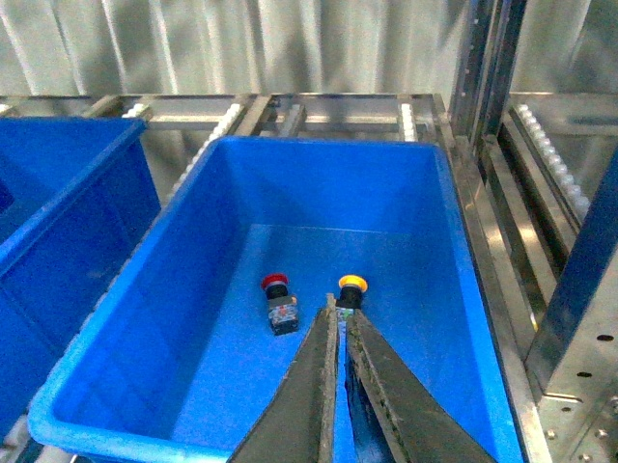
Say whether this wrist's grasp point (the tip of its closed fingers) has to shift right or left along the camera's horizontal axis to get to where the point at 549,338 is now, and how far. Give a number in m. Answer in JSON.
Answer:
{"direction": "right", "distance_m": 0.228}

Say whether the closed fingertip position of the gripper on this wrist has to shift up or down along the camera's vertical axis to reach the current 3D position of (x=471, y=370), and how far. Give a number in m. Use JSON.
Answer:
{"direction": "down", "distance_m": 0.087}

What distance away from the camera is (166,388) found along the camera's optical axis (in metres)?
0.435

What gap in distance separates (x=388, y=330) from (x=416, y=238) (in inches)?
7.36

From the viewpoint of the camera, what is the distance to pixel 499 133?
3.021 ft

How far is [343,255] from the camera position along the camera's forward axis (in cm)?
62.5

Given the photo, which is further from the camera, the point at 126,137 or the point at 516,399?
the point at 126,137

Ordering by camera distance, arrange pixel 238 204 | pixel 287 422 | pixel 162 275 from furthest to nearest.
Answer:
pixel 238 204 > pixel 162 275 > pixel 287 422

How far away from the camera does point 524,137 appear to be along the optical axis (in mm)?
888

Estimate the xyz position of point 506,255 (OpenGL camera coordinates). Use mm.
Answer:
(312, -30, -605)

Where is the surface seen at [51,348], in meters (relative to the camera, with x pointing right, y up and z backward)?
(-0.317, -0.139, -0.468)

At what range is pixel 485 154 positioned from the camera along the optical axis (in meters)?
0.895

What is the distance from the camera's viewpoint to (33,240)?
1.363 ft

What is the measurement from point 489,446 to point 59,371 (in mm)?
321

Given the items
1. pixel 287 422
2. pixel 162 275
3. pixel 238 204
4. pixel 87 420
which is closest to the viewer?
pixel 287 422

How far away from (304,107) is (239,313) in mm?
681

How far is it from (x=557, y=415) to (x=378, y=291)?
0.831 feet

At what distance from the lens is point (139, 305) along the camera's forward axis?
38.5 cm

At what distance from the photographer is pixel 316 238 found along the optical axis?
0.661 m

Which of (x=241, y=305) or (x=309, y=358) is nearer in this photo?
(x=309, y=358)

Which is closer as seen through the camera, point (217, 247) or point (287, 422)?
point (287, 422)

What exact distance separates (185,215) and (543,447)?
18.22 inches

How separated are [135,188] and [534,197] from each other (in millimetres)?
735

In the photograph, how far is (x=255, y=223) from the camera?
68.9 cm

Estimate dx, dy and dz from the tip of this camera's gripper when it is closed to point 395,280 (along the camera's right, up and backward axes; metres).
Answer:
(0.122, -0.044, -0.482)

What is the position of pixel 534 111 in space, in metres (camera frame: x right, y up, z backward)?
(0.574, 0.318, -0.972)

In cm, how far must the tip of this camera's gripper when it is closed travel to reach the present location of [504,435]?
22.8
